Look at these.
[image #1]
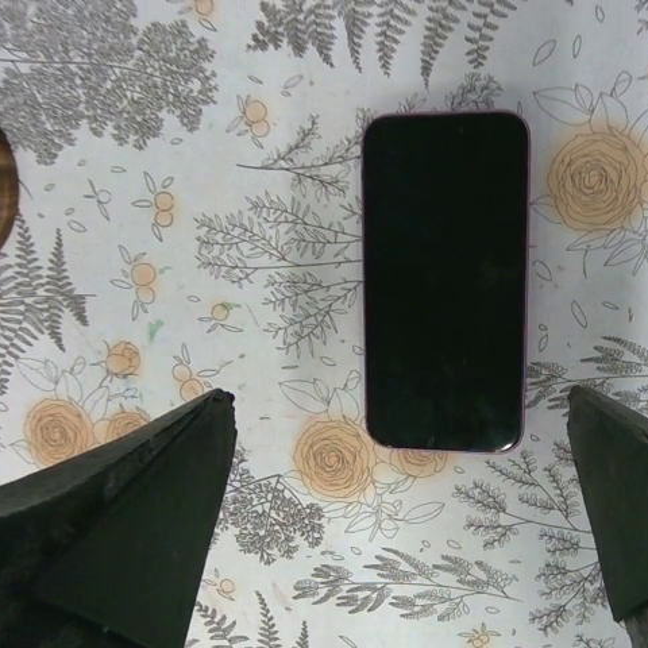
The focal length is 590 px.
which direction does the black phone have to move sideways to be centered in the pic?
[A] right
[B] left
[B] left
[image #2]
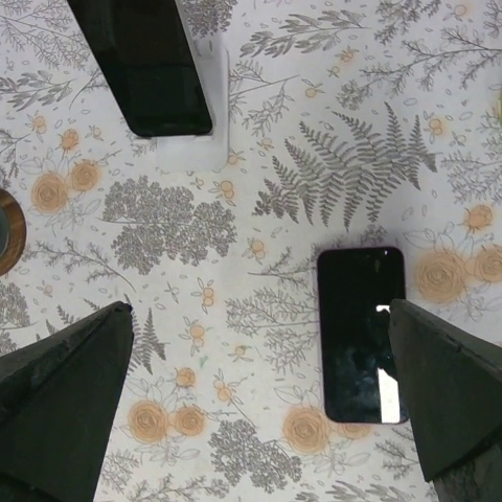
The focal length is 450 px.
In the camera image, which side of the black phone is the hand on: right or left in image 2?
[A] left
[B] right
[B] right
